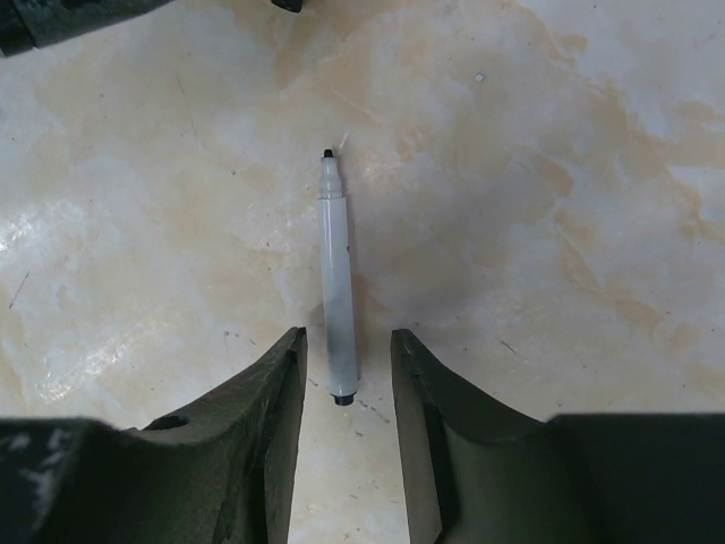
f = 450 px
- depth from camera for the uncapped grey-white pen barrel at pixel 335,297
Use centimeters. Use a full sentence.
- The distance between the lens and the uncapped grey-white pen barrel at pixel 335,297 is 14.8cm.
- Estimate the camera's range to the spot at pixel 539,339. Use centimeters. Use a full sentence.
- From the viewpoint of this photo, the spot at pixel 539,339 is 14.4cm away.
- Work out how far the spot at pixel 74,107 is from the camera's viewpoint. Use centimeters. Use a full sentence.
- The spot at pixel 74,107 is at a depth of 15.0cm.
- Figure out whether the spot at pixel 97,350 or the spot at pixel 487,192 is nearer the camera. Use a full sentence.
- Of the spot at pixel 487,192 and the spot at pixel 97,350, nearest the camera position is the spot at pixel 487,192.
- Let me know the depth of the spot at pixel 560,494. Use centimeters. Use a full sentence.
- The distance between the lens and the spot at pixel 560,494 is 3.8cm.
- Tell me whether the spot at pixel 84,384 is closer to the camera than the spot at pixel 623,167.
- No
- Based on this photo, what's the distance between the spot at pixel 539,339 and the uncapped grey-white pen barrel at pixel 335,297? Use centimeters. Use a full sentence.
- The estimated distance from the uncapped grey-white pen barrel at pixel 335,297 to the spot at pixel 539,339 is 6.8cm.
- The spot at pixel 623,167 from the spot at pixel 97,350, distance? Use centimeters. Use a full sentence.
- From the spot at pixel 623,167 to the spot at pixel 97,350 it is 19.7cm.
